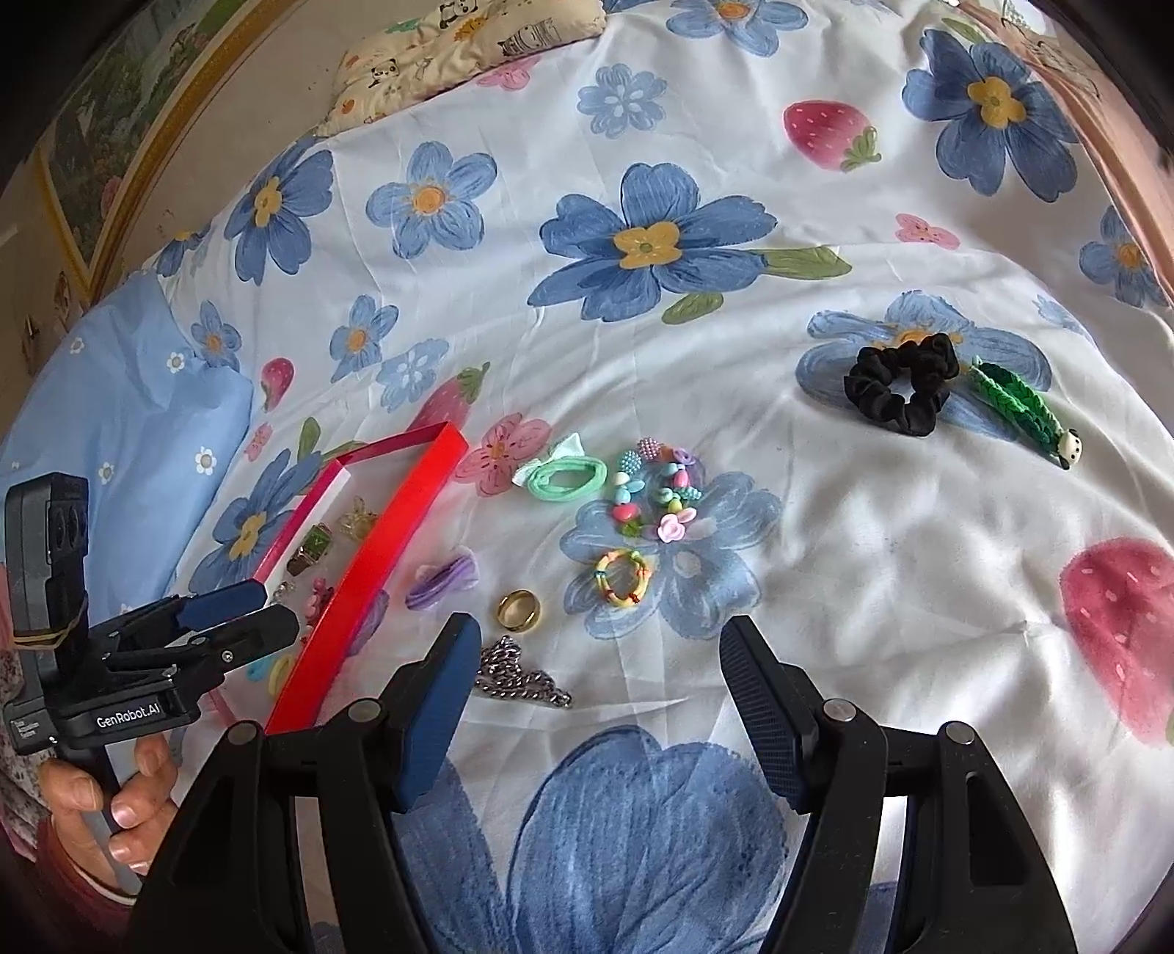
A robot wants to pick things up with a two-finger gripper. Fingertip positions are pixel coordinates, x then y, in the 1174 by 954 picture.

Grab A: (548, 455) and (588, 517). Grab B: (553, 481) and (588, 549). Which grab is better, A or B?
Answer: A

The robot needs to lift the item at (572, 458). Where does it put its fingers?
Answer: [[527, 524], [596, 429]]

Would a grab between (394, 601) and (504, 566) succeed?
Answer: Yes

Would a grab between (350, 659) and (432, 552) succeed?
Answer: No

